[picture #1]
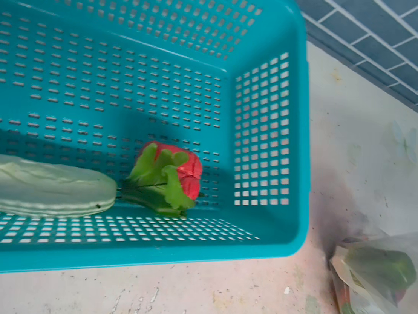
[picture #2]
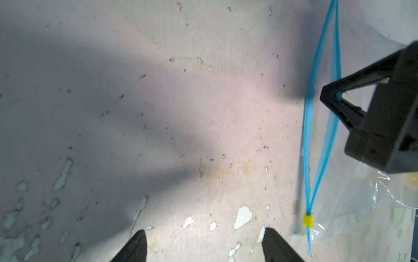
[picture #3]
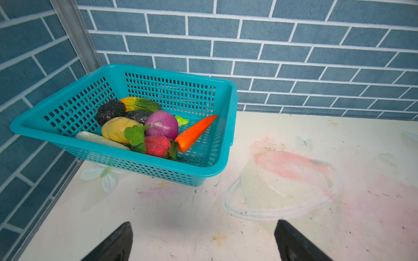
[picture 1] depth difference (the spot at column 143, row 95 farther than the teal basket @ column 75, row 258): 6 in
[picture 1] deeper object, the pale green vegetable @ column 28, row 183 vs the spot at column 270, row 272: The spot at column 270, row 272
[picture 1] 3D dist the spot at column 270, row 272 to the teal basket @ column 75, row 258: 12 in
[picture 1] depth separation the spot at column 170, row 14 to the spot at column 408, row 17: 7 in
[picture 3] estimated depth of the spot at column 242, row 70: 16 in
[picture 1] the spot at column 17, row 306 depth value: 8 in
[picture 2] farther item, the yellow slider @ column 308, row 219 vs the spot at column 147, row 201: The yellow slider @ column 308, row 219
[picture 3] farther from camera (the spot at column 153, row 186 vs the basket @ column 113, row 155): The spot at column 153, row 186
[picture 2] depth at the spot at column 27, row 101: 3 in
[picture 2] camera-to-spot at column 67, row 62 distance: 3 in
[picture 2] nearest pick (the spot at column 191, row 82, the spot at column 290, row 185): The spot at column 191, row 82
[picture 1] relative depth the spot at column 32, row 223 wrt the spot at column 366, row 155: -13 in
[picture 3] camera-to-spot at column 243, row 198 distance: 11 in
